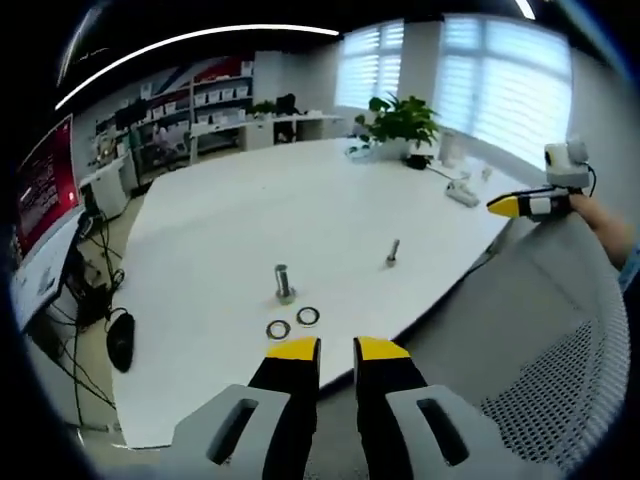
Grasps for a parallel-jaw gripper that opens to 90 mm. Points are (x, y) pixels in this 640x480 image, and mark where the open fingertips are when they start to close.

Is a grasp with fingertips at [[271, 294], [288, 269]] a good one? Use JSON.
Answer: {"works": true}

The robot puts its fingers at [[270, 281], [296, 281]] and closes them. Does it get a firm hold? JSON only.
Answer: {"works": true}

